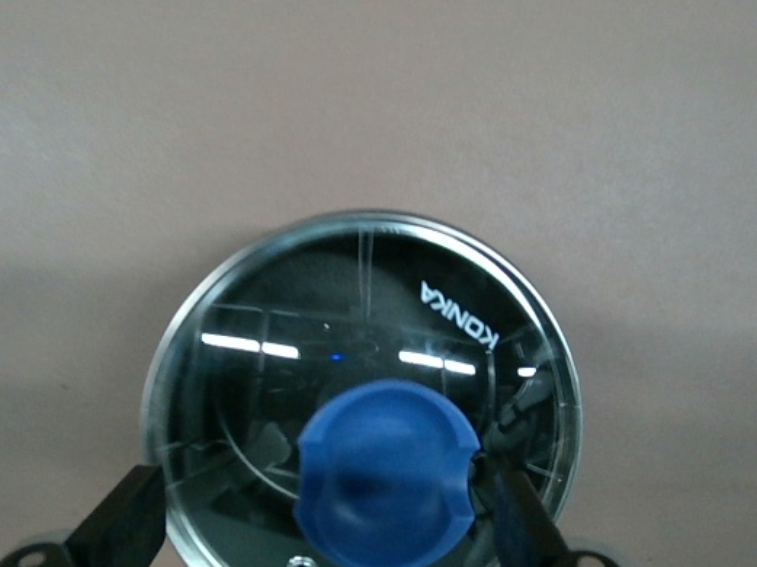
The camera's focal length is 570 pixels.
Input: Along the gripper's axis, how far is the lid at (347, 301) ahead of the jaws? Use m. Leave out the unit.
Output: 0.057
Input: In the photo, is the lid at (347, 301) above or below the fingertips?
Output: above
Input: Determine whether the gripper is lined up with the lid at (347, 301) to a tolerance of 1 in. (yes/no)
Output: no
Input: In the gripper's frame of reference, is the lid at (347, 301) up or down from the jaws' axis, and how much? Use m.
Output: 0.053 up
